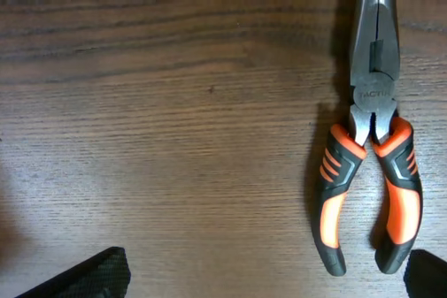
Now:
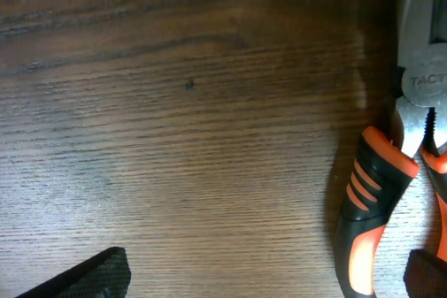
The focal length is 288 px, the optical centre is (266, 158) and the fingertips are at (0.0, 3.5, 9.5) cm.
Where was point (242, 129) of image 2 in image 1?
[247, 122]
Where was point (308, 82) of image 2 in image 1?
[294, 92]
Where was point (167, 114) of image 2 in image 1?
[195, 110]
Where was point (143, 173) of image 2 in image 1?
[172, 153]
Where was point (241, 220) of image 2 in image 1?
[243, 191]
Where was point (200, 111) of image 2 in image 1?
[218, 109]
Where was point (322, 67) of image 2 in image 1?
[303, 82]
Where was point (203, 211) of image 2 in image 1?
[214, 184]
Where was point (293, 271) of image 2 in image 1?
[280, 234]
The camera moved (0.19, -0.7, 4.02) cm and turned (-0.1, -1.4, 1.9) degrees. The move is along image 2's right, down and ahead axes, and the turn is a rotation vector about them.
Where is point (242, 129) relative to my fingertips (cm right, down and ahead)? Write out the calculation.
Match in image 1: (247, 122)
Lens distortion: small
With the camera's turn undone = (247, 122) rotated by (0.1, 1.4, -1.9) degrees = (253, 122)
Disparity in x = 253 - 242 = 11 px
Pixels from centre = 253 - 266 = -13 px
Depth = (focal length * move right - pixels from centre * move ahead) / disparity = (288 * 0.19 - (-13) * 4.02) / 11 = (54.72 - (-52.26)) / 11 = 106.98 / 11 = 9.7 cm
Right of the camera = (x - centre x) * depth / focal length = (242 - 266) * 9.7 / 288 = -0.8 cm
Down from the camera = (y - centre y) * depth / focal length = (129 - 158) * 9.7 / 288 = -1.0 cm
Offset = (right, down, depth) - fingertips = (-0.8, -1.0, 9.7) - (0.0, 3.5, 9.5) = (-0.8, -4.5, 0.2) cm
Between the fingers? no
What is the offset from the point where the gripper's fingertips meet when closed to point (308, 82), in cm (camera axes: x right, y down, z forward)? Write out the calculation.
Match in image 1: (294, 92)
Lens distortion: small
With the camera's turn undone = (294, 92) rotated by (0.1, 1.4, -1.9) degrees = (299, 90)
Disparity in x = 299 - 308 = -9 px, too small to triangulate
Depth by eye: about 8.8 cm
Right of the camera = (x - centre x) * depth / focal length = (308 - 266) * 8.8 / 288 = 1.3 cm
Down from the camera = (y - centre y) * depth / focal length = (82 - 158) * 8.8 / 288 = -2.3 cm
Offset = (right, down, depth) - fingertips = (1.3, -2.3, 8.8) - (0.0, 3.5, 9.5) = (1.3, -5.8, -0.7) cm
Between the fingers? no
